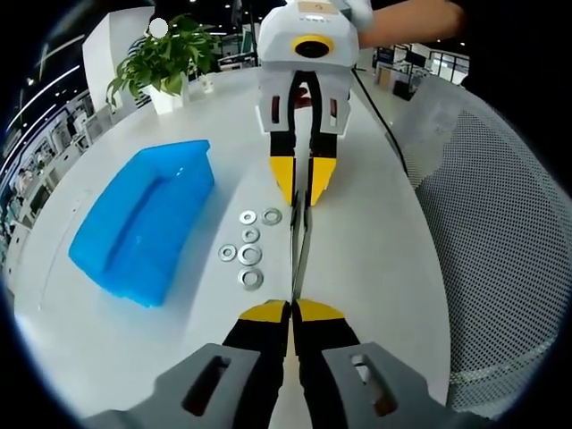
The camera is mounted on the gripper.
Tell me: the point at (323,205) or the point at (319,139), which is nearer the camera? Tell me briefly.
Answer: It looks like the point at (319,139) is nearer.
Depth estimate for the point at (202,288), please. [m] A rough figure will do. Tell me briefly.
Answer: It's about 0.13 meters away.
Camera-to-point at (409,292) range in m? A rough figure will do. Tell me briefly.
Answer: I'd say 0.12 meters.
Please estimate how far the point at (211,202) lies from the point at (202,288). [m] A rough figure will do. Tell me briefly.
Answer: It comes to 0.09 meters.
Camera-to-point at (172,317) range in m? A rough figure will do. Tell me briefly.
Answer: 0.11 meters, roughly.
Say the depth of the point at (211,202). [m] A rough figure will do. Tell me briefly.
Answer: It's about 0.19 meters away.
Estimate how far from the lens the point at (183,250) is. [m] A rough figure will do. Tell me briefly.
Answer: Around 0.15 meters.
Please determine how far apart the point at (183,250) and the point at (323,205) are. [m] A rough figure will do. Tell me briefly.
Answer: About 0.14 meters apart.
